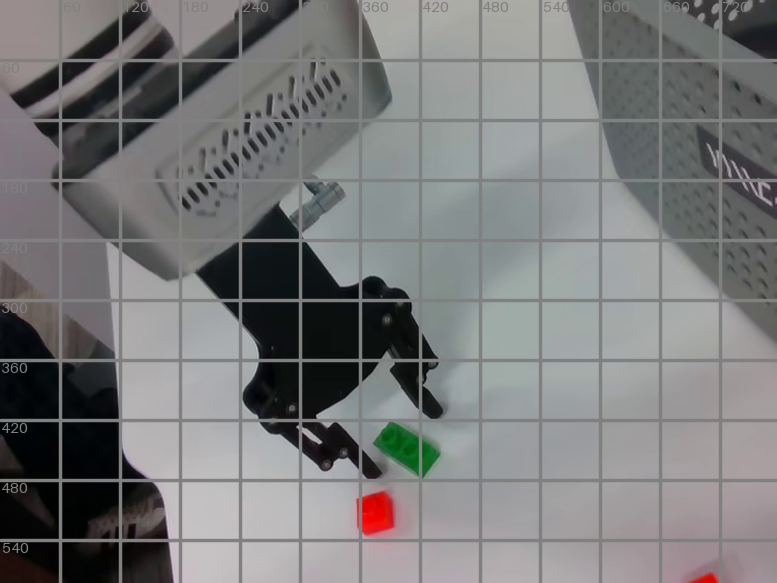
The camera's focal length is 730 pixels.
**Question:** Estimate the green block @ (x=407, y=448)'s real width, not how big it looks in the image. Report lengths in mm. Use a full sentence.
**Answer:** The estimated width of the green block @ (x=407, y=448) is 18 millimeters.

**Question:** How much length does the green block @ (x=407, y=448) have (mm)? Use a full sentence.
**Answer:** At its longest, the green block @ (x=407, y=448) measures roughly 33 millimeters.

